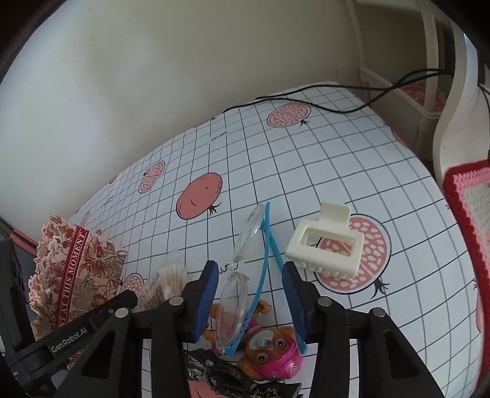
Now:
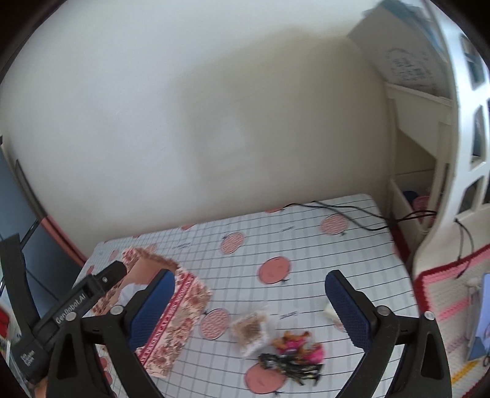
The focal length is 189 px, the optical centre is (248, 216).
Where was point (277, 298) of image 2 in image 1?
[203, 241]
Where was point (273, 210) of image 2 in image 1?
[202, 122]
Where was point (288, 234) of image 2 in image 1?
[219, 142]
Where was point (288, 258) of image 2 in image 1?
[218, 172]
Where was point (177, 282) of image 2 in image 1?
[63, 244]
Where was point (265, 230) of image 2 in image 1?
[189, 148]
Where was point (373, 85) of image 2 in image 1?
out of view
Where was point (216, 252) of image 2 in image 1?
[135, 195]
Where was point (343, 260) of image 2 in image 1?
[312, 157]
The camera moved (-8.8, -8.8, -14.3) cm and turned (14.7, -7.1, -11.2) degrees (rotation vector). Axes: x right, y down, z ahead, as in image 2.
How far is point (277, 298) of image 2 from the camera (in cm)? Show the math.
In image 1: (203, 241)
Lens distortion: too large to triangulate
Estimated depth ~ 33.0 cm
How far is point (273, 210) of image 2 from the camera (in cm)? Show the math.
In image 1: (202, 122)
Lens distortion: too large to triangulate
Estimated depth ~ 52.5 cm
